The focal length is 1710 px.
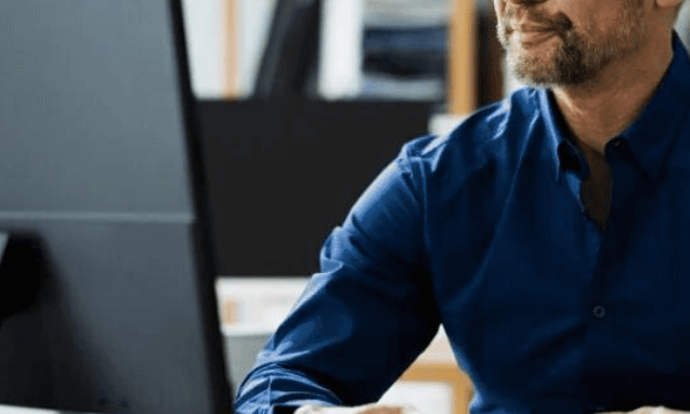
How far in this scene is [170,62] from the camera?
3.86ft

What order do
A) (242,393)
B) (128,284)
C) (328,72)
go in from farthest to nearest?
(328,72) > (242,393) > (128,284)

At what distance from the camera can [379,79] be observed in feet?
16.2

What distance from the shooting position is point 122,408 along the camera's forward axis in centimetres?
128

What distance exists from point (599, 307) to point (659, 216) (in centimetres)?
11

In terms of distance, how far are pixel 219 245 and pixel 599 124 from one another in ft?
5.33

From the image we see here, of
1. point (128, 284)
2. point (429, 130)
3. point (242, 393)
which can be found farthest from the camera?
point (429, 130)

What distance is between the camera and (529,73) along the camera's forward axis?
1843 mm

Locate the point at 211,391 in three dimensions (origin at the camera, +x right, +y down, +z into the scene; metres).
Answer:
(-0.10, 0.13, 1.23)

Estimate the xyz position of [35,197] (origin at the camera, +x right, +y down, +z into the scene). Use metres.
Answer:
(-0.23, -0.01, 1.28)

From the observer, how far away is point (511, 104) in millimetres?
1914

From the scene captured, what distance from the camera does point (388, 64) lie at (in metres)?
4.92

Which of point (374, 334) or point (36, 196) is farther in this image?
point (374, 334)

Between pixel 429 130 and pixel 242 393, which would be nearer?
pixel 242 393

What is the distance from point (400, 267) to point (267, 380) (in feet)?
0.85

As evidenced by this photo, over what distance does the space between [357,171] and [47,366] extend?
80.9 inches

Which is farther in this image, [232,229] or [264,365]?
[232,229]

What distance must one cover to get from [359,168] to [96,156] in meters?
2.12

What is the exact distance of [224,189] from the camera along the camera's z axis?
11.1 ft

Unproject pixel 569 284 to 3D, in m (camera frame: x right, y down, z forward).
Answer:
(0.23, 0.08, 1.78)

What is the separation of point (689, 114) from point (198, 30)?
3.76 m

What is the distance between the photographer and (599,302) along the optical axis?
176 centimetres

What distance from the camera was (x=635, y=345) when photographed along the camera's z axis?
1.76 meters
